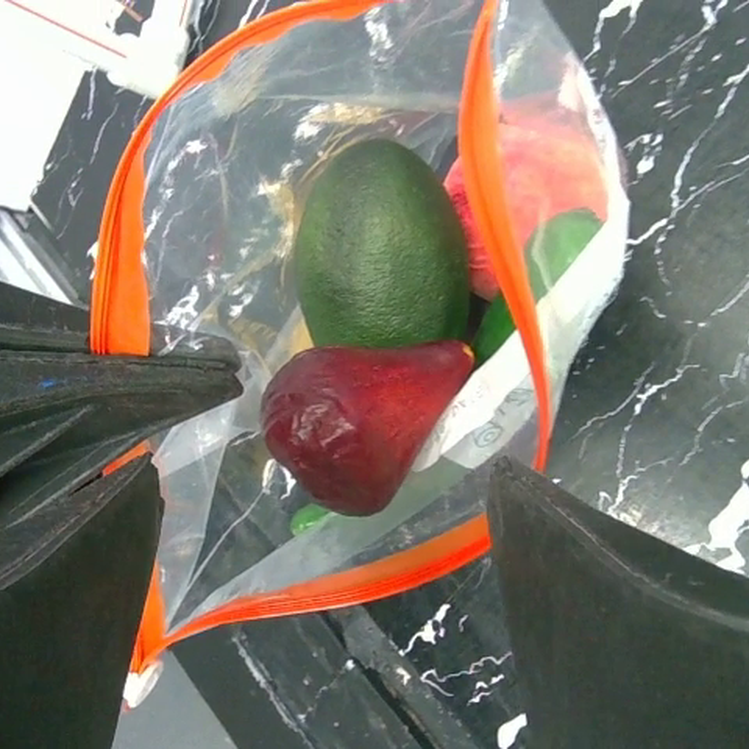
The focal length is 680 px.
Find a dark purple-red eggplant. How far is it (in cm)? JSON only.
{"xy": [356, 429], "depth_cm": 18.7}
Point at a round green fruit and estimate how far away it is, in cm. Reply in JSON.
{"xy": [379, 242], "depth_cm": 20.7}
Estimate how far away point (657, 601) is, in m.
0.07
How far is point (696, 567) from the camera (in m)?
0.09
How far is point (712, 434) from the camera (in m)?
0.30
